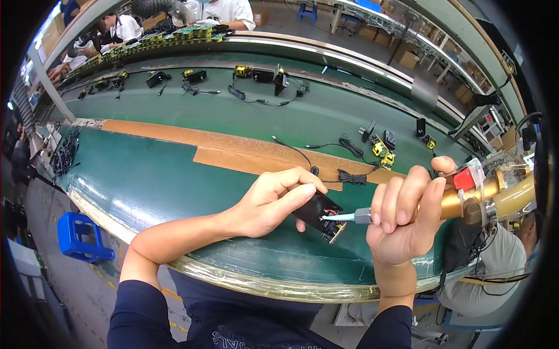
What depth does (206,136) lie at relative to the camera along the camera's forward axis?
42.7 centimetres

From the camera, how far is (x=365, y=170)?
0.406 m

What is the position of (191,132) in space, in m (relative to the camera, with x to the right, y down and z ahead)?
(-0.217, -0.103, 0.428)

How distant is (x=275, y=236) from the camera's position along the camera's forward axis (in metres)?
0.340

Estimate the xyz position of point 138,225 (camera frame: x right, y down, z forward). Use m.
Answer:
(-0.319, 0.125, 0.315)

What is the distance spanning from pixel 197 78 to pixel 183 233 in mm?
529

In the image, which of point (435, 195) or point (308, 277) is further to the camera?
point (308, 277)

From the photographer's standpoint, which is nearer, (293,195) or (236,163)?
(293,195)

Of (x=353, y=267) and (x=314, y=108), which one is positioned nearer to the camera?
(x=353, y=267)

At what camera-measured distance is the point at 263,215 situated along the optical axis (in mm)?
200

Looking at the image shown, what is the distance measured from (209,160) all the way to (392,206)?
375mm

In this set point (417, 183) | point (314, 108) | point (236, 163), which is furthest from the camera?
point (314, 108)

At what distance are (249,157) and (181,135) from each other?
0.655 ft

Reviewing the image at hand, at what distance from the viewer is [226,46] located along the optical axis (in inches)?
24.15

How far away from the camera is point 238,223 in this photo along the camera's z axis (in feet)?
0.703

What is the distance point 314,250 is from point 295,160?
20.3 centimetres

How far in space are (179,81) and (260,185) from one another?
0.570 m

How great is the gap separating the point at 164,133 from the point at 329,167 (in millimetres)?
448

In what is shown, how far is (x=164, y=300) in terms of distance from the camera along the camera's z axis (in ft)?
0.583

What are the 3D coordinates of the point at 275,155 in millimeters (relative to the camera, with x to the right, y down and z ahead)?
(2, -38, 413)

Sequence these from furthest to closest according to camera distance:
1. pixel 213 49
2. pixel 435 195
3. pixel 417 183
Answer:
pixel 213 49 → pixel 417 183 → pixel 435 195

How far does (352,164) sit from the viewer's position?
16.37 inches

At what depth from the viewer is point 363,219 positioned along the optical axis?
6.91 inches
